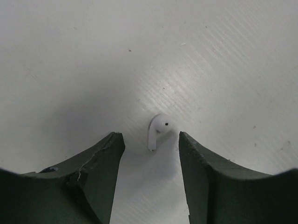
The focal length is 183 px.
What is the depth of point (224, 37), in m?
0.16
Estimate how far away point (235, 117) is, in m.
0.16
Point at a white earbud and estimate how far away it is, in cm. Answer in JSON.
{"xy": [157, 130], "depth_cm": 15.5}
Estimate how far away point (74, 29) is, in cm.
14.3
